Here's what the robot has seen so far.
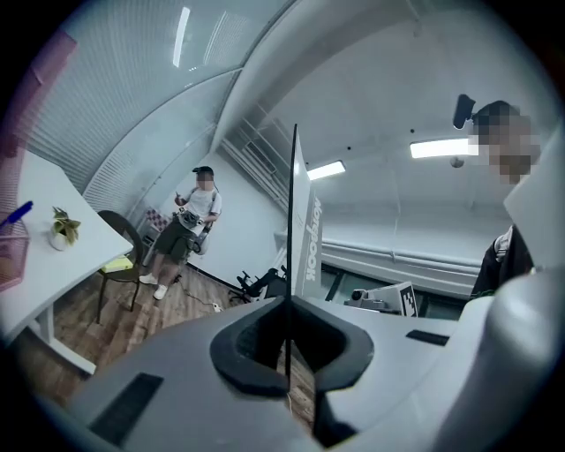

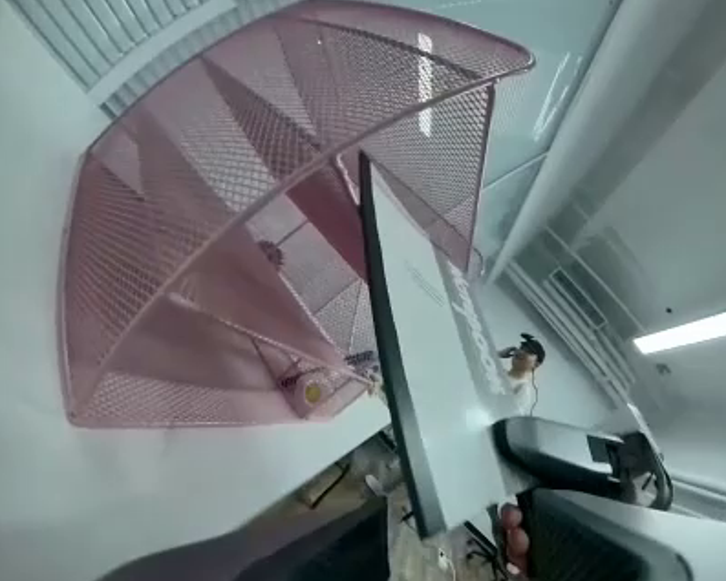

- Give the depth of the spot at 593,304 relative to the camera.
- 2.4 meters.
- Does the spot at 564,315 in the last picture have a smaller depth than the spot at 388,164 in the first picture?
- No.
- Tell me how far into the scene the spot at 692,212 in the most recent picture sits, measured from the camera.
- 1.2 meters.
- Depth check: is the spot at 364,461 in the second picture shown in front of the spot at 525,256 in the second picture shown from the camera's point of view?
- Yes.
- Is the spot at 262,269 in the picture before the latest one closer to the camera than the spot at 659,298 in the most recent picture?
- No.
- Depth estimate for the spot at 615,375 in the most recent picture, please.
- 2.3 meters.
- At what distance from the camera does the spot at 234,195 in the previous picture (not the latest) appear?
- 3.1 meters.
